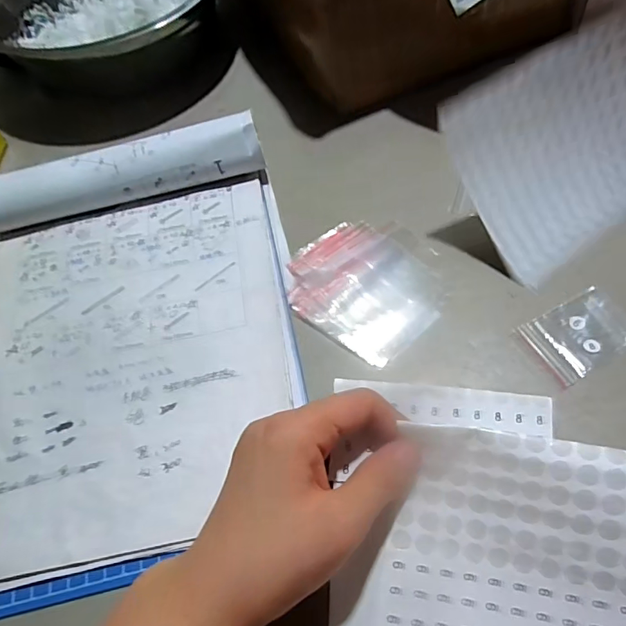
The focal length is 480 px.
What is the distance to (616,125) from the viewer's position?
33.4 centimetres

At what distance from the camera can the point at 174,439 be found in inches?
11.54

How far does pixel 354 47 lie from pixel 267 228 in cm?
16.4

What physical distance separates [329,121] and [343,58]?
0.169 feet

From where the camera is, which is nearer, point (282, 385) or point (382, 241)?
point (282, 385)

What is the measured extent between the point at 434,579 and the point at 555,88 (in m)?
0.310

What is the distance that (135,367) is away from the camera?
0.325m

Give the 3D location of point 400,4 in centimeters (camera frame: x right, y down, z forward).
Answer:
(7.0, -23.7, 40.0)

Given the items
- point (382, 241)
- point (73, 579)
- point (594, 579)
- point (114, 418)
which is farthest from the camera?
point (382, 241)

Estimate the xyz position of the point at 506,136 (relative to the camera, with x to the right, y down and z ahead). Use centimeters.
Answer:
(12.9, -11.5, 32.2)

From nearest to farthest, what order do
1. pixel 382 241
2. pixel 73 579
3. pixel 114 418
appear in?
pixel 73 579, pixel 114 418, pixel 382 241

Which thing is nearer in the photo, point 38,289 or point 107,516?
point 107,516

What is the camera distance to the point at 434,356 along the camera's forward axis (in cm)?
30.2

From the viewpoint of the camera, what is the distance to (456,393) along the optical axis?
25.8 cm

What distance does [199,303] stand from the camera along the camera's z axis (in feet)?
1.137

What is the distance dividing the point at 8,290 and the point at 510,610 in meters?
0.386

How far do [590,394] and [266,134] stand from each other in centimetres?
34.0

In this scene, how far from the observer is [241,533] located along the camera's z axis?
195mm

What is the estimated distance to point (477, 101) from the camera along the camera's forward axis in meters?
0.310

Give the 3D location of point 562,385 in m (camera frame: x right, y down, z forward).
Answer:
(0.153, 0.045, 0.278)

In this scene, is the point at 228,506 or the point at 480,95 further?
the point at 480,95

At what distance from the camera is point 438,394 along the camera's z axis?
0.849 feet

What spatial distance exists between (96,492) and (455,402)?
0.213 meters
